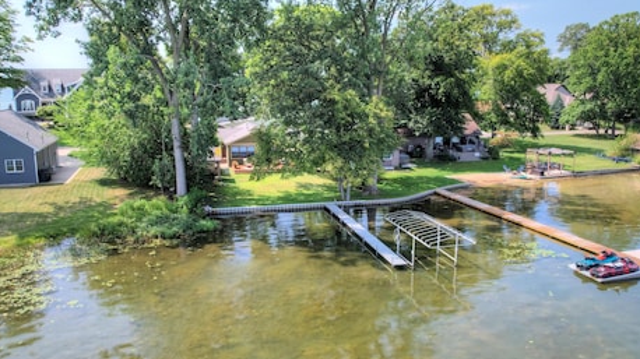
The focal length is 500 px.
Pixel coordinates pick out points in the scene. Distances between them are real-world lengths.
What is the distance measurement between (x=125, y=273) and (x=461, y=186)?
25.1 meters

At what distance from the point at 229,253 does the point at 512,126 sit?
3956 centimetres

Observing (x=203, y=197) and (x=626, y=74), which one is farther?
(x=626, y=74)

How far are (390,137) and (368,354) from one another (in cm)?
1798

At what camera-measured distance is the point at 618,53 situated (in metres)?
57.6

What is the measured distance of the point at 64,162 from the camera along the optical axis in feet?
148

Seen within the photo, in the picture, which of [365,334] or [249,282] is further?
[249,282]

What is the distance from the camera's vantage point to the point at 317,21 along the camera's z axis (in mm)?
31305

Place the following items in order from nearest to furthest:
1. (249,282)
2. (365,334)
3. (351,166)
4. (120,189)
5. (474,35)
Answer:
(365,334) < (249,282) < (351,166) < (120,189) < (474,35)

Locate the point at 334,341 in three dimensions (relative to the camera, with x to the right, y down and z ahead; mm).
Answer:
(431, 4757, 14514)

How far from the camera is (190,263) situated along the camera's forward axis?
70.4 feet

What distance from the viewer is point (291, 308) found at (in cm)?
1686

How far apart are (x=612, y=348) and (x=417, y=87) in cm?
3424

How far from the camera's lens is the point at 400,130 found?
4821 centimetres

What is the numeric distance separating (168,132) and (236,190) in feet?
19.7

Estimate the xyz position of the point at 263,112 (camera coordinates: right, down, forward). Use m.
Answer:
(-3.39, -4.01, 30.19)

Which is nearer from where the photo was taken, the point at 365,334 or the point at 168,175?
the point at 365,334

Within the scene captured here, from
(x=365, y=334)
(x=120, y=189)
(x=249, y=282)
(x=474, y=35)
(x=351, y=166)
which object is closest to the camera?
(x=365, y=334)

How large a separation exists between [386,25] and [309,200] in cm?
1272

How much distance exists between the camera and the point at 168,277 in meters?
19.8

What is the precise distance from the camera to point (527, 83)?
5186cm

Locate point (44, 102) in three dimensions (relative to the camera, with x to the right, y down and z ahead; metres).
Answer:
(-39.66, -11.01, 72.61)

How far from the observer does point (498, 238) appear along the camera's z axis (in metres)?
24.6
